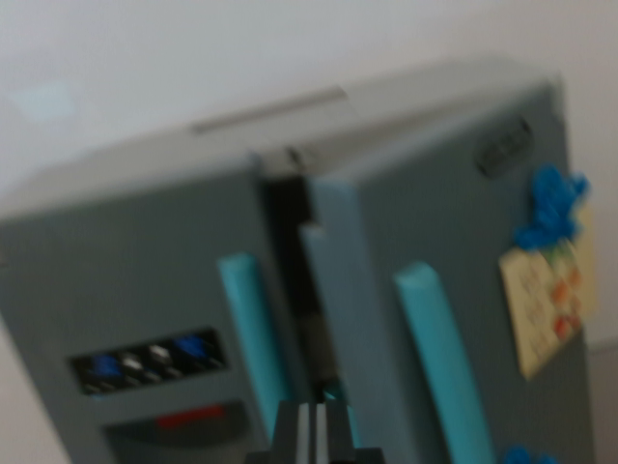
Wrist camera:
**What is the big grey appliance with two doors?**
A refrigerator

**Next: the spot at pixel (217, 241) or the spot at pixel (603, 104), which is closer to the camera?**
The spot at pixel (217, 241).

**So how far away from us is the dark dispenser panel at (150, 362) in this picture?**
Around 317 mm.

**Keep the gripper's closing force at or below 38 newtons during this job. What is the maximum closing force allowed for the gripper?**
38 newtons

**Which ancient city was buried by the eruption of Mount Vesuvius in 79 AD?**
Pompeii was buried by the eruption of Mount Vesuvius.

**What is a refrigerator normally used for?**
Keeping food and drinks cold

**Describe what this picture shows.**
A blurry, tilted view of a grey two-door fridge with teal handles, one door slightly open, and blue and cream decorations on the right door, against a pale wall.

